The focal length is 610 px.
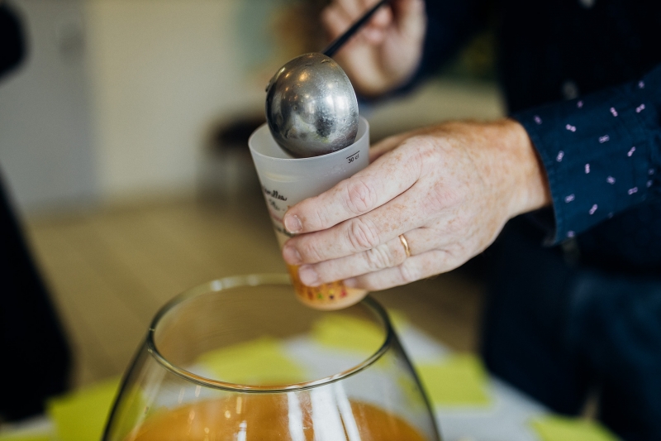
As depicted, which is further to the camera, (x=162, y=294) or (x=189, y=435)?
(x=162, y=294)

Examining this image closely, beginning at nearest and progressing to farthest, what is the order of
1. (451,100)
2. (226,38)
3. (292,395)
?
1. (292,395)
2. (451,100)
3. (226,38)

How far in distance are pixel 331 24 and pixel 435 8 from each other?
0.31 metres

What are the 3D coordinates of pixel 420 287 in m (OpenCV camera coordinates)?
(0.46, 0.34, 3.11)

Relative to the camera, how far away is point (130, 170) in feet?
13.9

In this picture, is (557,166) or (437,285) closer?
(557,166)

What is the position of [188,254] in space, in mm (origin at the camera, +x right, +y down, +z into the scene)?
(-809, 193, 3477)

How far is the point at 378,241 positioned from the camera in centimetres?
48

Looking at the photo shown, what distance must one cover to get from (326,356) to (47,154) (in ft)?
11.9

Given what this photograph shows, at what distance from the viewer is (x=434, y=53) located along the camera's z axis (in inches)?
39.8

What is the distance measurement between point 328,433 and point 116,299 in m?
2.74

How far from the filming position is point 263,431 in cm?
43

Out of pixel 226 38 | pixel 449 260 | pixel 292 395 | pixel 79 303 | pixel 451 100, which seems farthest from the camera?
pixel 226 38

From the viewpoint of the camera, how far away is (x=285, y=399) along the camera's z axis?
1.39ft

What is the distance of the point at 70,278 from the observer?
10.4ft

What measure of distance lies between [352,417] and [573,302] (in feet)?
2.22

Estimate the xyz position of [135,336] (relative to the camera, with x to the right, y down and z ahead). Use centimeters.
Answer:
(-85, 50, 265)

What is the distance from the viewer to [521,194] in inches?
23.2

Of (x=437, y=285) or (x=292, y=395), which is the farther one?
(x=437, y=285)

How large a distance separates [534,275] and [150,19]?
11.9 ft

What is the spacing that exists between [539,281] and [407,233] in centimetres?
64

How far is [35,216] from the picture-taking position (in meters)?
3.88

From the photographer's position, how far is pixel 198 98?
14.5 feet
